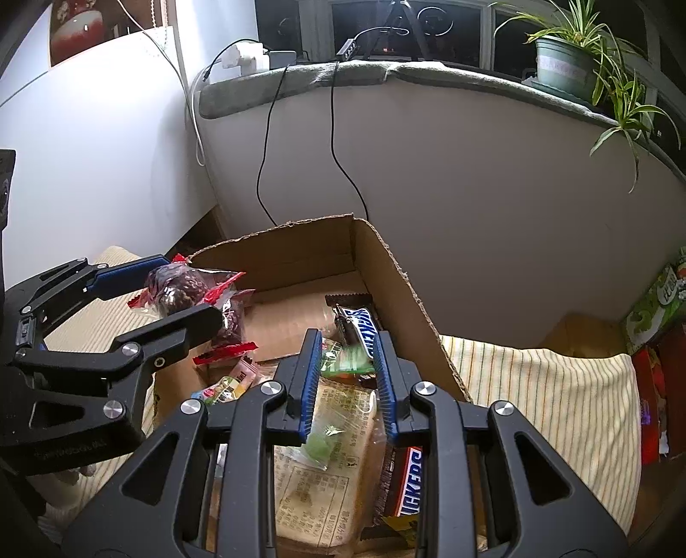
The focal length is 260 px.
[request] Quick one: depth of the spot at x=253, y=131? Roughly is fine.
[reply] ~45 cm
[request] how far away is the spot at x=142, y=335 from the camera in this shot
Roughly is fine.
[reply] ~8 cm
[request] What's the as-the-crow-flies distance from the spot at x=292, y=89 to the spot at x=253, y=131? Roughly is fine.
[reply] ~12 cm
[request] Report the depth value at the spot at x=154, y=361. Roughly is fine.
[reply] ~8 cm
